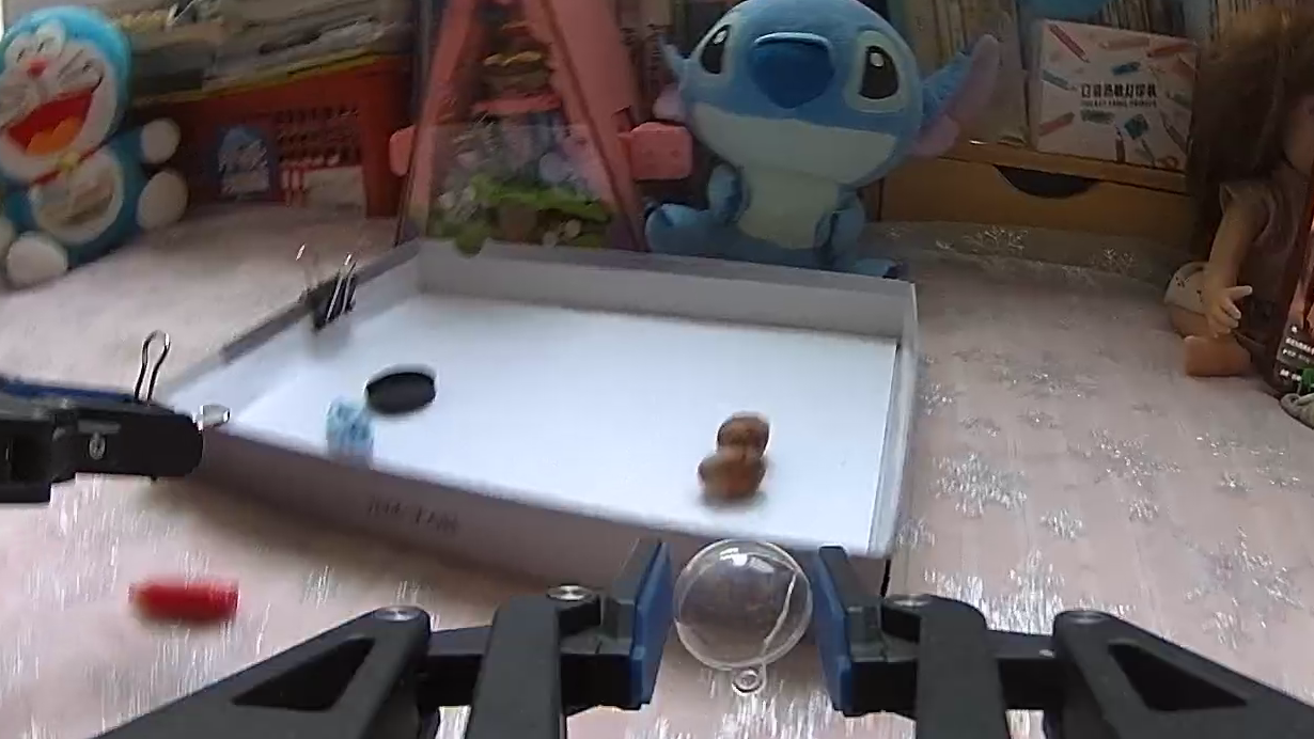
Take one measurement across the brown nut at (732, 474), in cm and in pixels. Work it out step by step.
Actual size ≈ 2.4 cm
Endpoints: (699, 474), (764, 474)
Size in the image = 764 - 699 = 65 px
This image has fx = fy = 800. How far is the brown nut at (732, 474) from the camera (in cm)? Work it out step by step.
Distance from the camera = focal length × actual size / size in the image = 800 × 2.4 / 65 = 29.5 cm
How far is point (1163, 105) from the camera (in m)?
0.50
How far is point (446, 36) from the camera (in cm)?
45.7
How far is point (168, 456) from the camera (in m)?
0.16
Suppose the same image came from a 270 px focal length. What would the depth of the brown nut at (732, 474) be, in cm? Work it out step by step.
Distance from the camera = focal length × actual size / size in the image = 270 × 2.4 / 65 = 10.0 cm
